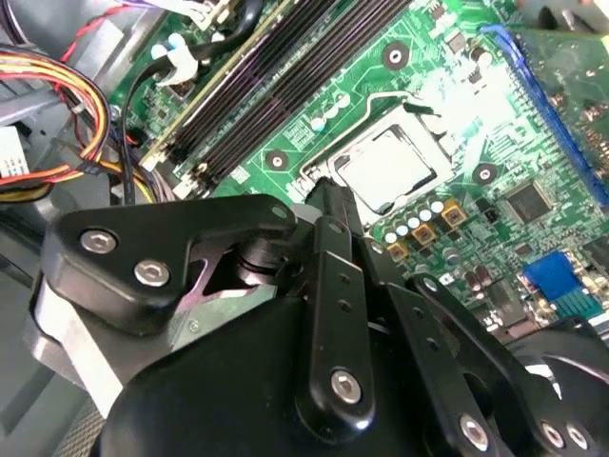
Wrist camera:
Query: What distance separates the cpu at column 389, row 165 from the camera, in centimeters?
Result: 18.8
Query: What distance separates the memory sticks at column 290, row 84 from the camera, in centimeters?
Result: 17.3
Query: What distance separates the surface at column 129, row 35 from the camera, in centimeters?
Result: 18.1
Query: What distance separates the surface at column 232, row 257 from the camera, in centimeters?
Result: 11.3
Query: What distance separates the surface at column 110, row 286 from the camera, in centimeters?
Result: 6.8
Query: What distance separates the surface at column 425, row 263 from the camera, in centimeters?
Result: 22.5
